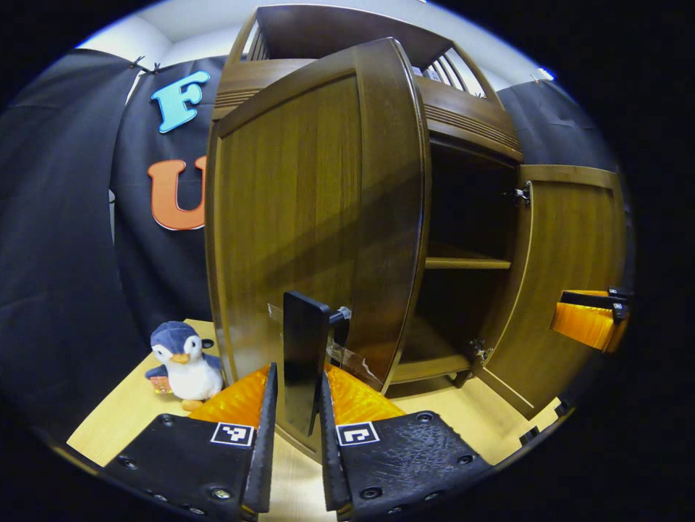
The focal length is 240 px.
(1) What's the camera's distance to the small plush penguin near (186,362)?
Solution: I'd say 0.285 metres.
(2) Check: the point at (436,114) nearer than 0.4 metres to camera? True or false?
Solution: true
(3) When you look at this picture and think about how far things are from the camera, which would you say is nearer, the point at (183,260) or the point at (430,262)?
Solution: the point at (430,262)
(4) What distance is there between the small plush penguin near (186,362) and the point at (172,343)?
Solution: approx 0.046 metres
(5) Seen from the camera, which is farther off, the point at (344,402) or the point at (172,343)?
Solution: I'd go with the point at (172,343).
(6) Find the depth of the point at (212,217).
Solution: I'd estimate 0.242 metres.
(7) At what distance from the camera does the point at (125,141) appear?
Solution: I'd estimate 0.410 metres.
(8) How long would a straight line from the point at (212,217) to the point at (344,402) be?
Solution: Roughly 0.261 metres.
